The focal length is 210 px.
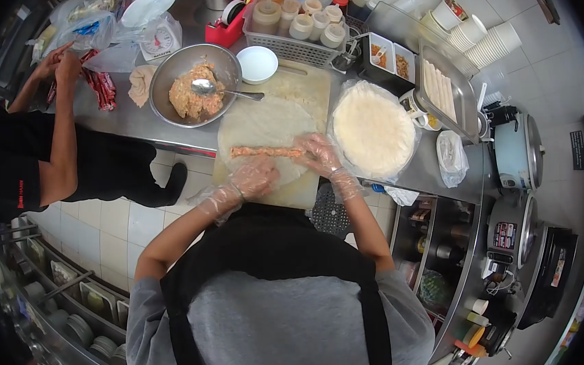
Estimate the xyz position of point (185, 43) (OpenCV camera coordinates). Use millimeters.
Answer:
(-347, -451, 509)

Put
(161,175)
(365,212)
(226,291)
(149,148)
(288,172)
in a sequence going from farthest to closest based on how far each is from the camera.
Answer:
(161,175), (149,148), (288,172), (365,212), (226,291)

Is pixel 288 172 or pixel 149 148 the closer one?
pixel 288 172

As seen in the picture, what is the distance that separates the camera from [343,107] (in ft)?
1.715

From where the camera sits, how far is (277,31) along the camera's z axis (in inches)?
17.03

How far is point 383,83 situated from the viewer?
22.32 inches

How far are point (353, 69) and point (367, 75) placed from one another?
0.164 feet

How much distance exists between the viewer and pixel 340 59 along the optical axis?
20.45 inches

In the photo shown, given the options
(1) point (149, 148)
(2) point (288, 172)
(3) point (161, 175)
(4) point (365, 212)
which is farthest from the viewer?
(3) point (161, 175)

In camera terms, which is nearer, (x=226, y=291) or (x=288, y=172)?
(x=226, y=291)

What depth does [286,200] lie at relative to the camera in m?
0.512

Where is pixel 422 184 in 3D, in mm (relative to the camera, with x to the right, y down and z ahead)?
(437, 9, 607)

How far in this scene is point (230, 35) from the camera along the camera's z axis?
453 millimetres

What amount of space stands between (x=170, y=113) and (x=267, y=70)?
261mm

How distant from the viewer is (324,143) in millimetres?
466

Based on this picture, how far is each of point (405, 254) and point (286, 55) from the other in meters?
1.582

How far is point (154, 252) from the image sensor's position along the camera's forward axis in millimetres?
291

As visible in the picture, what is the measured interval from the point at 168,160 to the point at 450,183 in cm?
153.3

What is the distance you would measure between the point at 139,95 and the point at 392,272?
71.4 centimetres

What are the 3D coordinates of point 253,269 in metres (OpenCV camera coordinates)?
(-0.043, 0.097, 0.218)

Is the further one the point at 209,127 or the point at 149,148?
the point at 149,148

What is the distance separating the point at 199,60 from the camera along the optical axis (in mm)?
436

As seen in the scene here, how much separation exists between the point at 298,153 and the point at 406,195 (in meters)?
0.821
